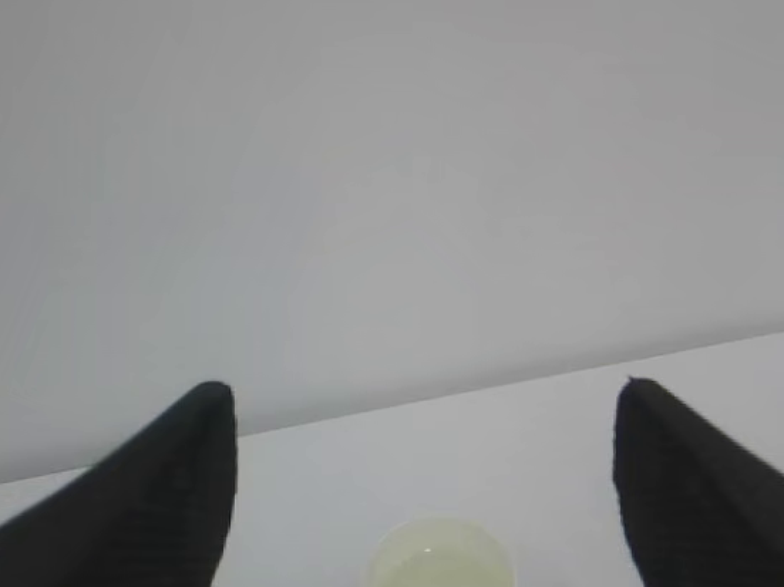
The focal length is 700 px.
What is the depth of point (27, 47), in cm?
40.2
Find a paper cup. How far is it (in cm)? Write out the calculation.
Location: (440, 567)
Endpoints: (370, 566), (511, 566)
Span in pixels = 511 − 370 = 141 px
True span ≈ 6.5 cm
Distance from the camera = focal length × true span ÷ span in pixels = 700 × 6.5 ÷ 141 = 32.3 cm
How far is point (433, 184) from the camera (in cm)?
50.0
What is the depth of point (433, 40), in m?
0.452
